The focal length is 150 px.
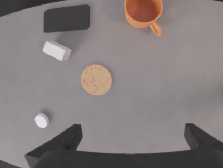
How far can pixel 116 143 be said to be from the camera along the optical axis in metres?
0.471

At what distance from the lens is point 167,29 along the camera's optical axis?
0.363 m

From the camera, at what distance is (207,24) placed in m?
0.341

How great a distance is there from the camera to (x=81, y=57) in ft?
1.352

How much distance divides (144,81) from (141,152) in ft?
0.818

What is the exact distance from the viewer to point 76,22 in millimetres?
380

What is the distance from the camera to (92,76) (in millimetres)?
417

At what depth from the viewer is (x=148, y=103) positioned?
1.384 ft

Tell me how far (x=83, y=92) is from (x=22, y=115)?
0.280 metres

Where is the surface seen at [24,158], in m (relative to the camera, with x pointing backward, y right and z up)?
(-0.566, -0.417, -0.352)

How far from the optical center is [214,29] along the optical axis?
341 mm

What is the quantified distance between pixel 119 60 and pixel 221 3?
365mm

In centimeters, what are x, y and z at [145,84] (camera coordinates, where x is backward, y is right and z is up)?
(-40.9, 9.6, -0.2)

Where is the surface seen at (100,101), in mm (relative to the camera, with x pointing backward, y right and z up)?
(-438, -32, -52)

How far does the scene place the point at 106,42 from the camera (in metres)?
0.393
